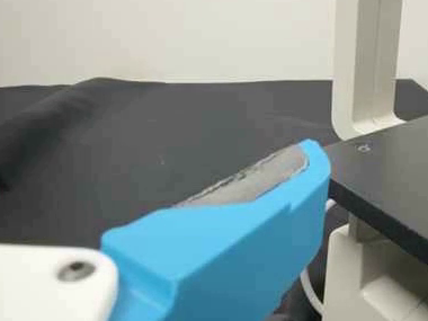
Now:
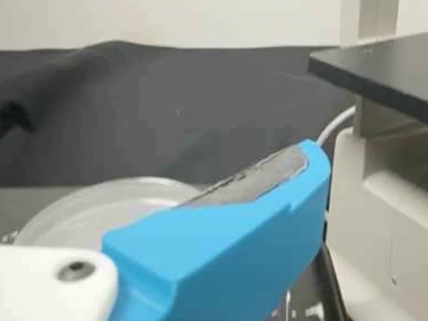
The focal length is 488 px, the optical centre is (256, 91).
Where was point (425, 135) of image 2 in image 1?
hidden
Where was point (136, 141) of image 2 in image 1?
[117, 202]
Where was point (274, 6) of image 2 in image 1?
[264, 42]
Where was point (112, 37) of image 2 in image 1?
[95, 74]
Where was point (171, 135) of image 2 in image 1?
[155, 194]
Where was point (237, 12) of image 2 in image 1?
[226, 49]
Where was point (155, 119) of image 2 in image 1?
[139, 174]
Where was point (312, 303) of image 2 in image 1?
out of view
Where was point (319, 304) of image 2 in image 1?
out of view
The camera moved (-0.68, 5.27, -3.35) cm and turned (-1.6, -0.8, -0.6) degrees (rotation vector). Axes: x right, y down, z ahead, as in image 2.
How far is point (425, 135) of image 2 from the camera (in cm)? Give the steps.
Same point in image 1: hidden, so can't triangulate
Depth ~ 34.9 cm
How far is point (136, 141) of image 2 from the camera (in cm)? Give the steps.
Same point in image 1: (117, 202)
Lens distortion: small
Without the rotation = (117, 202) rotated by (1.6, 0.8, 0.6) degrees = (124, 186)
Disparity in y = 186 - 141 = 45 px
Pixels from centre = 186 - 91 = 95 px
Depth = (focal length * move down - pixels from centre * move ahead) / disparity = (488 * 5.27 - 95 * (-3.35)) / 45 = (2571.76 - (-318.25)) / 45 = 2890.01 / 45 = 64.2 cm
